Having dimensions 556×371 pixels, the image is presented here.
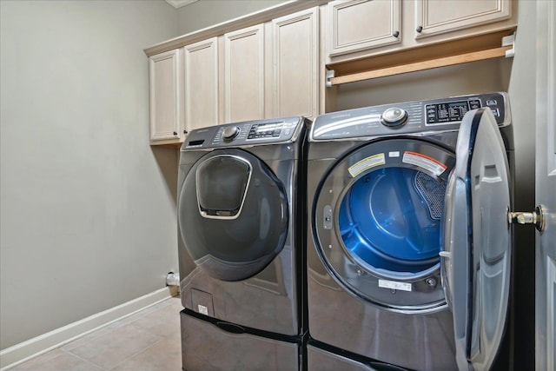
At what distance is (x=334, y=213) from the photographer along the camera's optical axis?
3.63ft

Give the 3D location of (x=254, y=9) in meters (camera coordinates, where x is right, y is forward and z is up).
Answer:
(-0.19, 2.36, 1.44)

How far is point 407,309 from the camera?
985 millimetres

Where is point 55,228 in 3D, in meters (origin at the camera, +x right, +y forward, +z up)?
(-1.44, 1.86, -0.27)

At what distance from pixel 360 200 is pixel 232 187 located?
568mm

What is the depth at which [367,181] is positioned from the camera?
3.74ft

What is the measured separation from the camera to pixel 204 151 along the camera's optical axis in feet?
4.78

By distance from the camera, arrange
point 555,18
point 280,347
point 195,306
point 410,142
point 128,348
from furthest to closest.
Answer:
1. point 128,348
2. point 195,306
3. point 280,347
4. point 410,142
5. point 555,18

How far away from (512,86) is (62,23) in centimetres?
264

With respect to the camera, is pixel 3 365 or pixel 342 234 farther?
pixel 3 365

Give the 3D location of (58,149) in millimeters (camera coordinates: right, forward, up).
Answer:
(-1424, 1875, 231)

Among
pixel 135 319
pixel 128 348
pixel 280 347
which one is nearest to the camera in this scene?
pixel 280 347

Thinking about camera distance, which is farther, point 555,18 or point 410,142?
point 410,142

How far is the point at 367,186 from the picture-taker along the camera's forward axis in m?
1.14

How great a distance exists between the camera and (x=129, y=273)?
2.31 meters

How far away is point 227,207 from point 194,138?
465 millimetres

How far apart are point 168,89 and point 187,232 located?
1376 millimetres

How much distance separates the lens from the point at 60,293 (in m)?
1.88

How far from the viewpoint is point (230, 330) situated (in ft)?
4.52

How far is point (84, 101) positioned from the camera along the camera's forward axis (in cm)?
201

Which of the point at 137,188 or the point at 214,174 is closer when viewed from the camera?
the point at 214,174

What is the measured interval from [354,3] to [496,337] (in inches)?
65.6

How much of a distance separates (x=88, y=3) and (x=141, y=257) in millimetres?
1909
